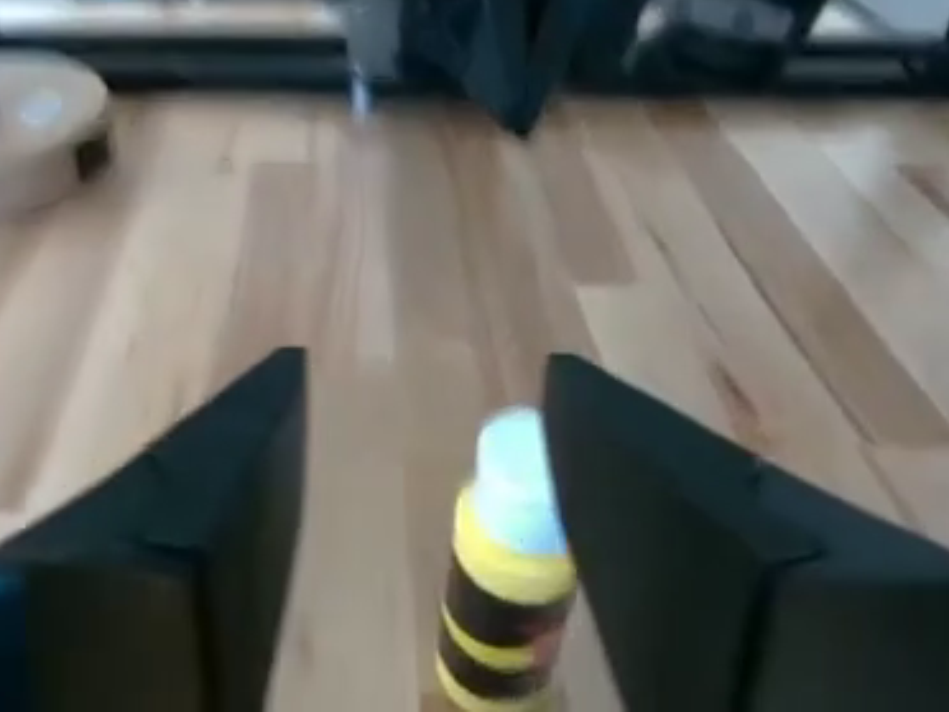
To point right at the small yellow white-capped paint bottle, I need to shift 3 centimeters to the right and 9 centimeters down.
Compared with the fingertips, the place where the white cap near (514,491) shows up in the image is lower.
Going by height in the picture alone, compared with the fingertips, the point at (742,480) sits lower.
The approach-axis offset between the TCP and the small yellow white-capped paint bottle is 6 centimeters.
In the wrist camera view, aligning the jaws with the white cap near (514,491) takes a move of 3 centimeters to the right and 6 centimeters down.
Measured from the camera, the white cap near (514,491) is 19 centimeters away.
